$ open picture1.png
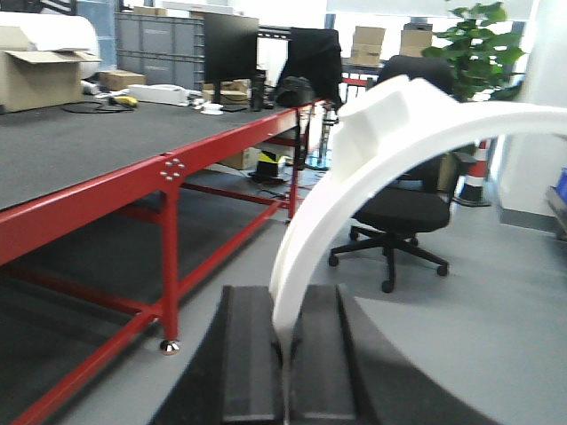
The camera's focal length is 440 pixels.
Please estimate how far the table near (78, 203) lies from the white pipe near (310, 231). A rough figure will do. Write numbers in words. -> one hundred twelve centimetres
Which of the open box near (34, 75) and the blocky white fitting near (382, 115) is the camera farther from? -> the open box
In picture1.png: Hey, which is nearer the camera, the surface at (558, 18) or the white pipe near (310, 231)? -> the white pipe near (310, 231)
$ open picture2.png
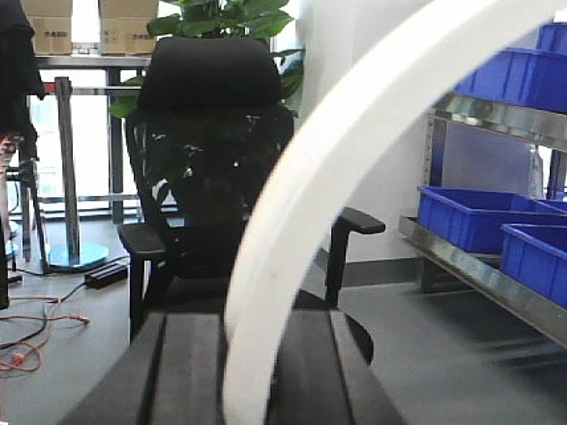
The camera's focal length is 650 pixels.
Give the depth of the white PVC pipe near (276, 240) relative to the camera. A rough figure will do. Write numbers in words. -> eight centimetres
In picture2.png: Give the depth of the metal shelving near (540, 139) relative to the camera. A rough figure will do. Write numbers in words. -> one hundred ninety-three centimetres
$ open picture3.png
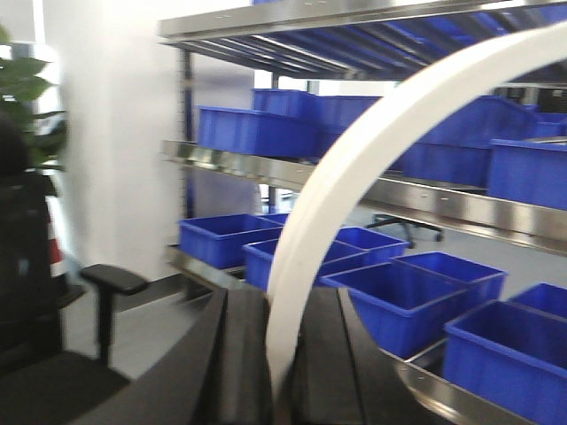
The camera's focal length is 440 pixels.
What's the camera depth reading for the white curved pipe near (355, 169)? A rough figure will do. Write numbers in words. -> nine centimetres
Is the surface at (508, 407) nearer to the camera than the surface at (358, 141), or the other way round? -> the surface at (358, 141)
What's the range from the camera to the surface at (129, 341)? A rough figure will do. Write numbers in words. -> two hundred sixteen centimetres
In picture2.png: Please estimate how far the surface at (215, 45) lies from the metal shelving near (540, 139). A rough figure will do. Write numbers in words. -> ninety-seven centimetres
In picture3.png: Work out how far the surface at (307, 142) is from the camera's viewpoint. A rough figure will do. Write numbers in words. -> one hundred ninety-five centimetres
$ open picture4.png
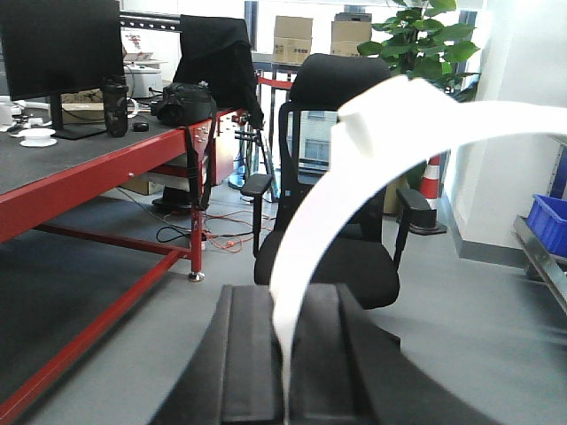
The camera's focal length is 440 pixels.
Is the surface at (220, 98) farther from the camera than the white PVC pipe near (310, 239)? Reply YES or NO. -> YES
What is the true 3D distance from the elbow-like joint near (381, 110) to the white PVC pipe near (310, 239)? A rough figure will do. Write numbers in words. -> three centimetres
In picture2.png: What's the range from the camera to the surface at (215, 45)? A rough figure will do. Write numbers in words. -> one hundred seventy-two centimetres
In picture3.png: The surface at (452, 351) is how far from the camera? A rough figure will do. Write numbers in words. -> one hundred twenty-four centimetres
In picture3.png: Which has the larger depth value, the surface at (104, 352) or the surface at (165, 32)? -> the surface at (165, 32)
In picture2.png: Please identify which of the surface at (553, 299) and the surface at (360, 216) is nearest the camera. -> the surface at (360, 216)
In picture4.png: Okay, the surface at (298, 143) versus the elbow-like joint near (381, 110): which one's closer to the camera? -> the elbow-like joint near (381, 110)
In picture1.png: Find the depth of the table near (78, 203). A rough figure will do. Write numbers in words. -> one hundred nine centimetres
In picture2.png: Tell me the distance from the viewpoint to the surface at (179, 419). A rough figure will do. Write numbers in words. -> eight centimetres
